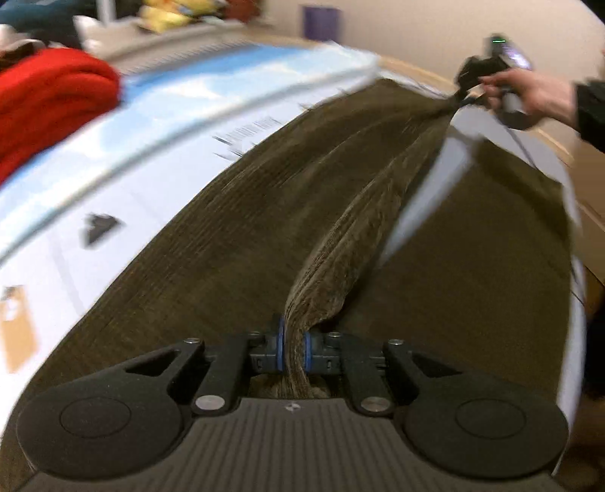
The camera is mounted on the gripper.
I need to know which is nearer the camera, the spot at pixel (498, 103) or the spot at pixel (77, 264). the spot at pixel (77, 264)
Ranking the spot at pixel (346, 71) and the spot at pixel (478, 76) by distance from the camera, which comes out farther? the spot at pixel (346, 71)
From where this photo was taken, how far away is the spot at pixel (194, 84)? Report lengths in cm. 60.0cm
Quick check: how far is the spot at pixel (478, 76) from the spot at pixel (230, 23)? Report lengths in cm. 123.5cm
